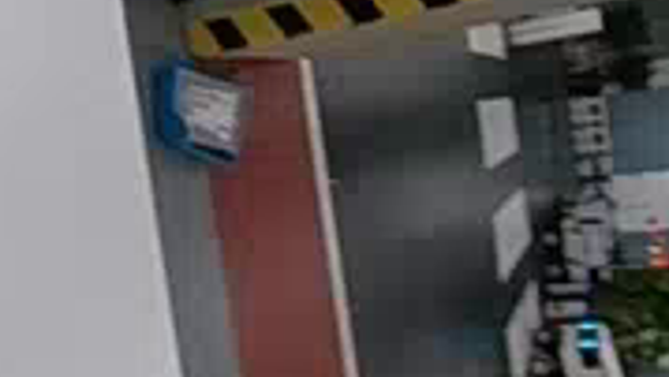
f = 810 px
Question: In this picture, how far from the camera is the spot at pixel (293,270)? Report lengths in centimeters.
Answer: That's 278.8 centimeters.

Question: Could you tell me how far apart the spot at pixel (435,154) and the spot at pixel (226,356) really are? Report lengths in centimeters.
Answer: Close to 291.1 centimeters.

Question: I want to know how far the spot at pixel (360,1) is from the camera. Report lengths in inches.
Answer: Somewhere near 80.9 inches.

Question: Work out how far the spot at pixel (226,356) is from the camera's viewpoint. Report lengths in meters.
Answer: Looks like 2.272 meters.

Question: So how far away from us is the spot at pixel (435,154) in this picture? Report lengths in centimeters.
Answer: Somewhere near 495.5 centimeters.

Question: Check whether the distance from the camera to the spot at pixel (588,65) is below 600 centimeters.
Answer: no

